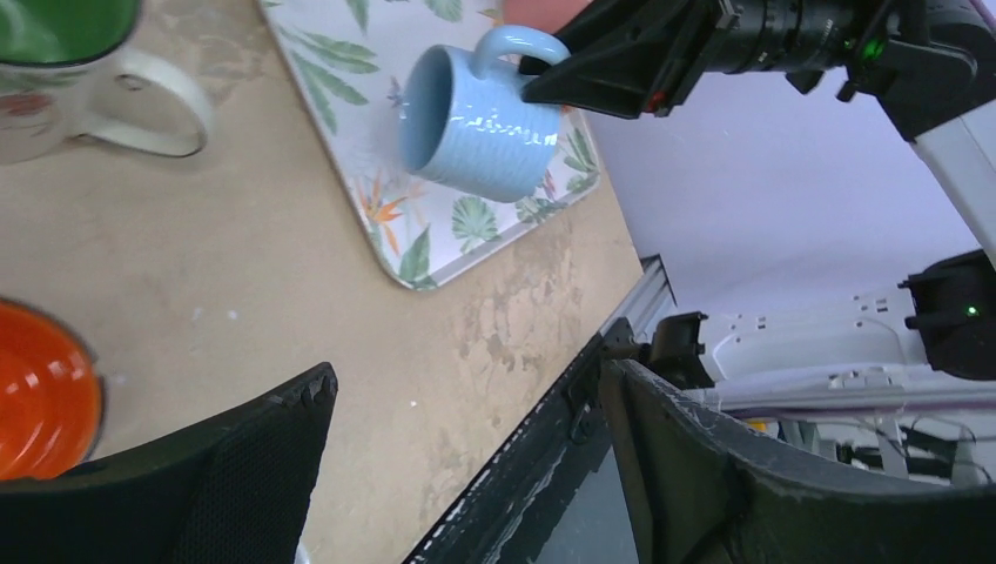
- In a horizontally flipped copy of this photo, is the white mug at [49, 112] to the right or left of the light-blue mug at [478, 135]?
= right
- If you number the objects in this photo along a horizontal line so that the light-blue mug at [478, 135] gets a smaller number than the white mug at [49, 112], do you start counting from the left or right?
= right
